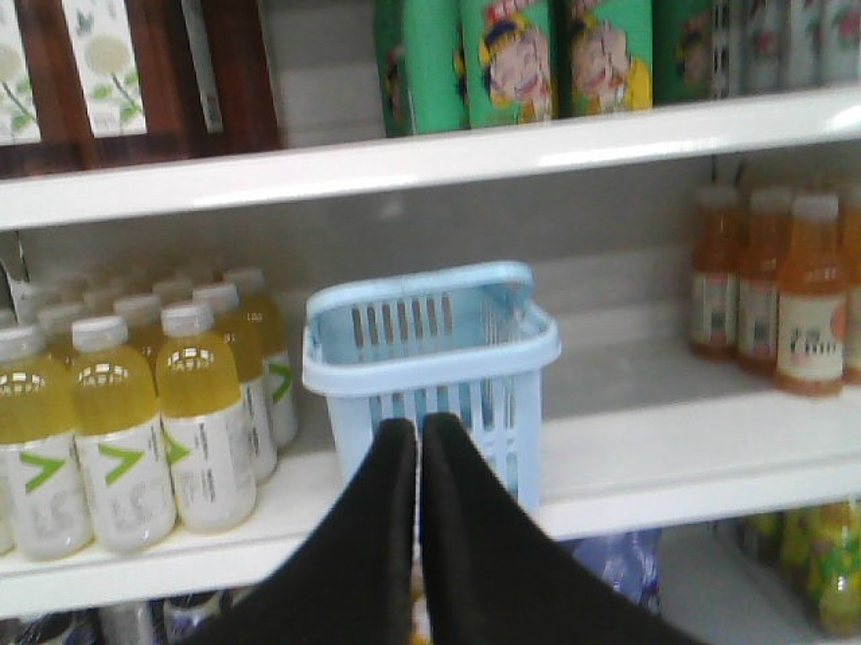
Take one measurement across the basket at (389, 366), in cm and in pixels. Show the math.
Actual size ≈ 17.8 cm
Opposite edges: (304, 354), (539, 388)
Size in the image = sqrt((539 - 304)^2 + (388 - 354)^2) = 237 px
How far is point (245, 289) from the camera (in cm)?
65.7
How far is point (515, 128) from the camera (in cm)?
50.1
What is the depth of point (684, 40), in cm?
74.6
